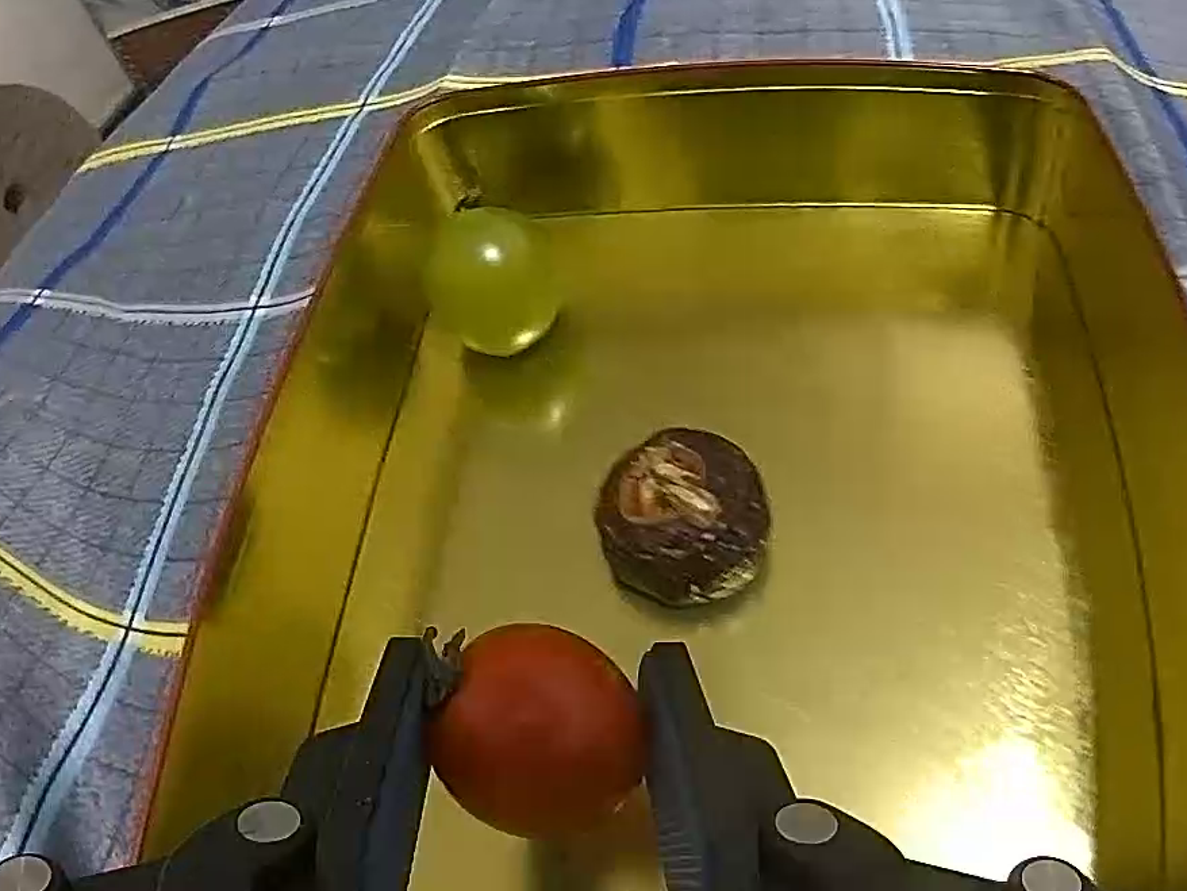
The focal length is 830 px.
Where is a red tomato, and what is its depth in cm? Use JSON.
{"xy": [540, 744], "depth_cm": 10.0}
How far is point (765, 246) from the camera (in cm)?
21.3
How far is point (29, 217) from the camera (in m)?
1.283
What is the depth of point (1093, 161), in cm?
15.1
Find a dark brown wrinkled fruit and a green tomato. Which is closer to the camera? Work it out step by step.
Dark brown wrinkled fruit: pixel (682, 504), depth: about 15.4 cm
Green tomato: pixel (487, 273), depth: about 18.9 cm
Depths: 15.4 < 18.9
Answer: dark brown wrinkled fruit
